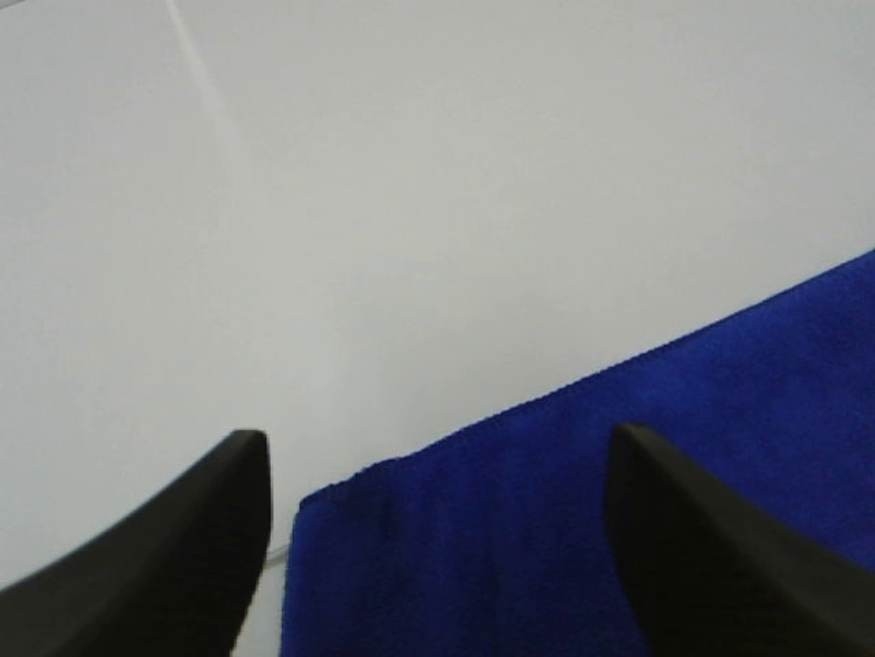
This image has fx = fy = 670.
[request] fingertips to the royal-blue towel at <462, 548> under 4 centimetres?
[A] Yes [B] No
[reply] B
